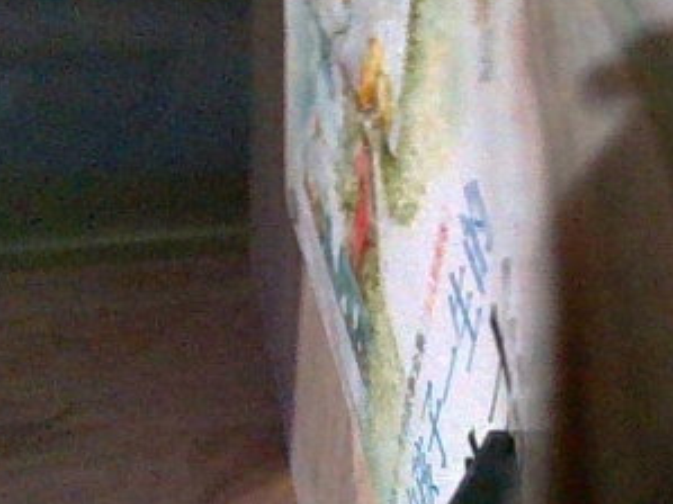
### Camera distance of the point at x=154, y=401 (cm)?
Approx. 41.3 cm

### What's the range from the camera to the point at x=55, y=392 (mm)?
Approx. 416 mm

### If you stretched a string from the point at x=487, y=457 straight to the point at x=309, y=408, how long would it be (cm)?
Approx. 24.0 cm

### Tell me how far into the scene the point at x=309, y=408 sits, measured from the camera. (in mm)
Approx. 323 mm

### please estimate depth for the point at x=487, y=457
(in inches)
Approx. 3.4 in

